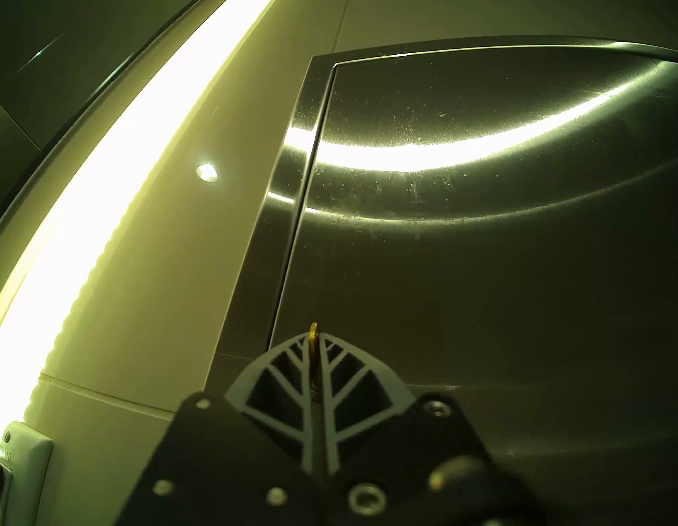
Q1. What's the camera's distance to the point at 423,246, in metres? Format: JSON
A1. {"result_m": 0.154}

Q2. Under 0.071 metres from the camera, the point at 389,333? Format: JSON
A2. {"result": false}

